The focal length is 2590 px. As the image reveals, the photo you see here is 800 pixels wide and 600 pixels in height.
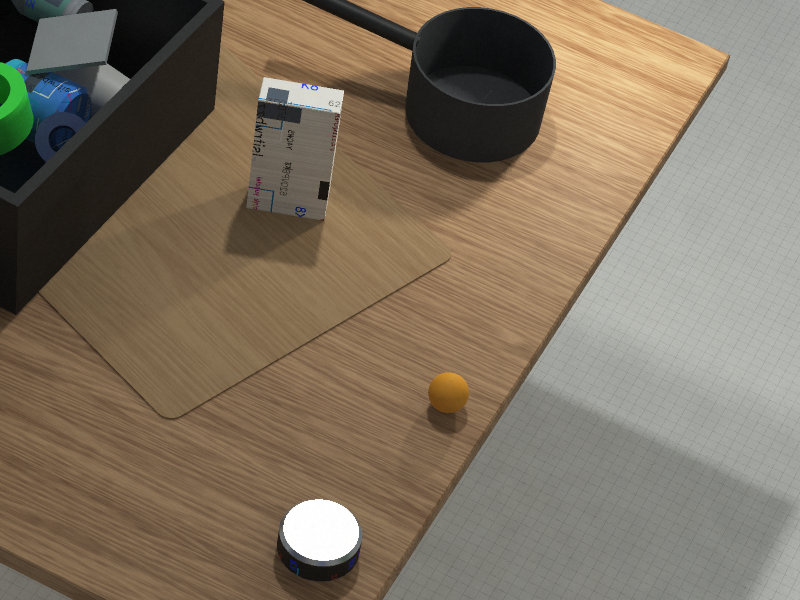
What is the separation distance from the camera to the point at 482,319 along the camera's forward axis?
9.505 ft

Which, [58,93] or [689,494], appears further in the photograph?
[689,494]

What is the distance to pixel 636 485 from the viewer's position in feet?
12.40

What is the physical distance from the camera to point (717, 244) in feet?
13.55

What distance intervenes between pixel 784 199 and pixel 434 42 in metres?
1.26

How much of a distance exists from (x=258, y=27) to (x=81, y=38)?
1.024 ft

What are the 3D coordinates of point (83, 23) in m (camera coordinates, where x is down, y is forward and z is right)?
(-0.314, 2.945, -0.359)

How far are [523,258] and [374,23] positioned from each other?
0.34 metres

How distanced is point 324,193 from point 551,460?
38.61 inches

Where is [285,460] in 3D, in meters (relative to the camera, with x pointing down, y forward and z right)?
(0.169, 2.730, -0.120)

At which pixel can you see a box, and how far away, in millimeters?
[294, 148], 2885 millimeters

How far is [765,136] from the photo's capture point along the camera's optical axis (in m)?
4.31

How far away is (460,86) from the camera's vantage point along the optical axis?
314.1 centimetres

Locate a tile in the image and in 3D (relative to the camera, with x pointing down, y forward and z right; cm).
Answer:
(72, 41), at (-29.1, 292.6, -36.9)

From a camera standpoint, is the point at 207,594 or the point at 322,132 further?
the point at 322,132

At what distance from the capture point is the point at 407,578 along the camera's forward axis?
3620 millimetres

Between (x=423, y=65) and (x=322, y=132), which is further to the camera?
(x=423, y=65)

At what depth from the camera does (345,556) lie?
8.575 ft

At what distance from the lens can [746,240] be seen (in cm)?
414.5
